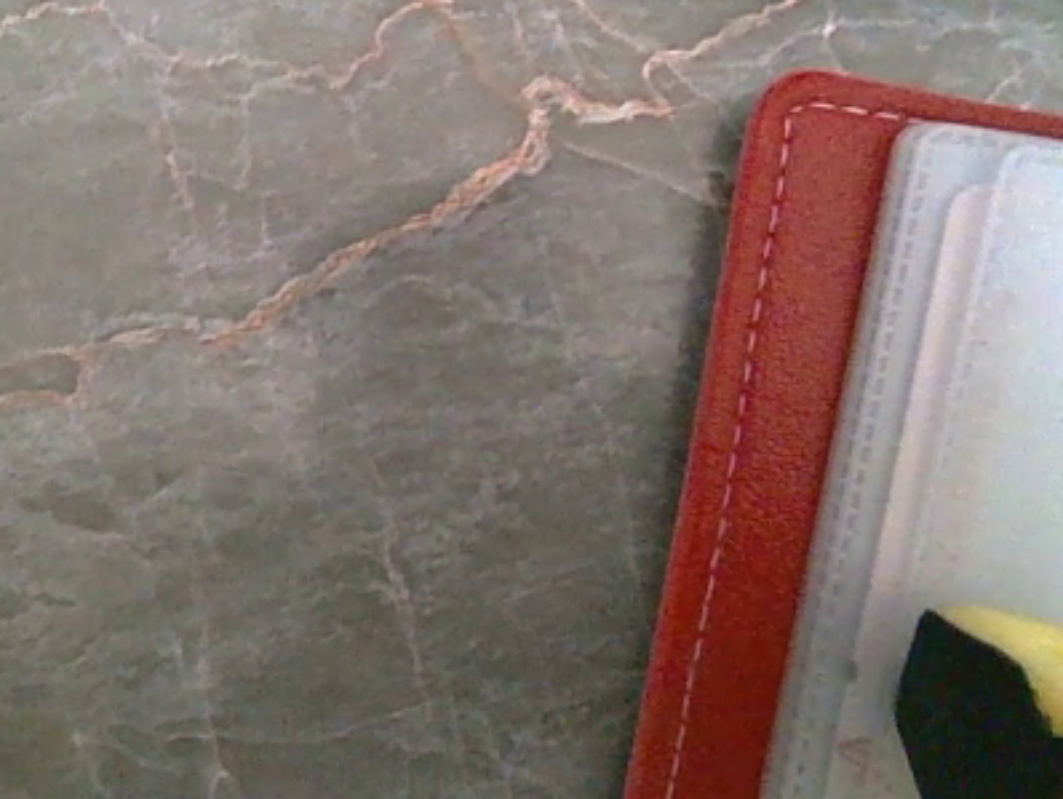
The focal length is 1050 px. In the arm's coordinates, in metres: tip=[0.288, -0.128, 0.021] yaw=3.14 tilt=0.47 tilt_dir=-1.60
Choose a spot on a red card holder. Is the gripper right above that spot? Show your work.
Red card holder: pixel (821, 134)
Where the gripper would land: (390, 623)
Error right in the image ≈ 0.042 m
Error up in the image ≈ 0.047 m
Image right, in the arm's axes = (cos(yaw), sin(yaw)) = (cos(3.14), sin(3.14)) = (-1.000, 0.002)
Image up, in the arm's axes = (-sin(yaw), cos(yaw)) = (-0.002, -1.000)
Move = error right * image right + error up * image up = 0.042 * (-1.000, 0.002) + 0.047 * (-0.002, -1.000) = (-0.042, -0.047) m
Goal = tip + move = (0.288, -0.128) + (-0.042, -0.047) = (0.246, -0.175) m
Distance to move = sqrt((-0.042)^2 + (-0.047)^2) = 0.063 m
Lined up (within 0.02 m)? 0.063 >= 0.02, so no
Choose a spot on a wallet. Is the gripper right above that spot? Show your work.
Wallet: pixel (1010, 223)
Where the gripper would land: (390, 623)
Error right in the image ≈ 0.057 m
Error up in the image ≈ 0.038 m
Image right, in the arm's axes = (cos(yaw), sin(yaw)) = (cos(3.14), sin(3.14)) = (-1.000, 0.002)
Image up, in the arm's axes = (-sin(yaw), cos(yaw)) = (-0.002, -1.000)
Move = error right * image right + error up * image up = 0.057 * (-1.000, 0.002) + 0.038 * (-0.002, -1.000) = (-0.057, -0.038) m
Goal = tip + move = (0.288, -0.128) + (-0.057, -0.038) = (0.231, -0.166) m
Distance to move = sqrt((-0.057)^2 + (-0.038)^2) = 0.069 m
Lined up (within 0.02 m)? 0.069 >= 0.02, so no
